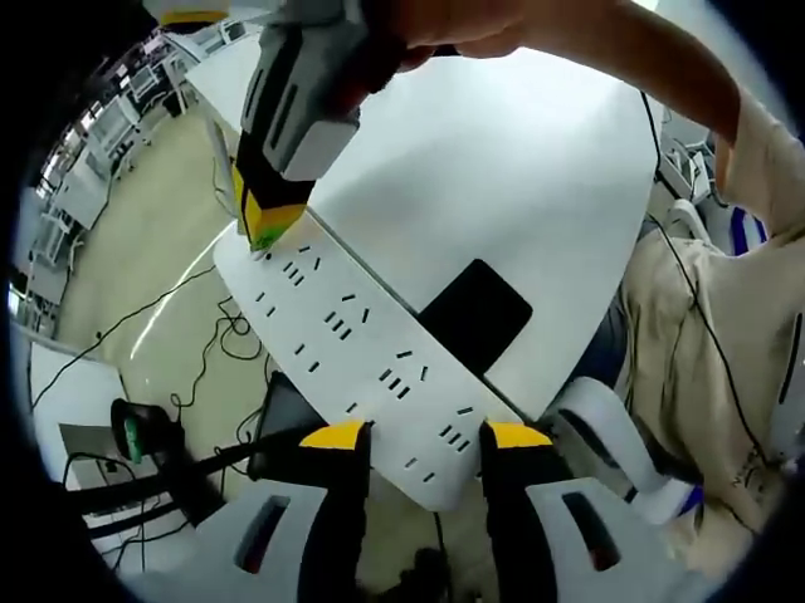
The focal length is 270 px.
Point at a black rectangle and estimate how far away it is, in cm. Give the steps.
Pixel: (477, 315)
Endpoints: (447, 287), (509, 346)
Span in the image = sqrt((509 - 447)**2 + (346 - 287)**2) = 86 px
Real span ~ 5.0 cm
Distance = focal length * real span / span in the image = 270 * 5.0 / 86 = 15.7 cm
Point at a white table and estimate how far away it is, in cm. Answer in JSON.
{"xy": [528, 165], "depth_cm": 19.2}
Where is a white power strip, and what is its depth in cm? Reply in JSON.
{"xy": [366, 353], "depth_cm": 13.0}
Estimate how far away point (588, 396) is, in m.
0.239
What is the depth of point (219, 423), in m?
0.748
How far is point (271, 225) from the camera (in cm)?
11.0
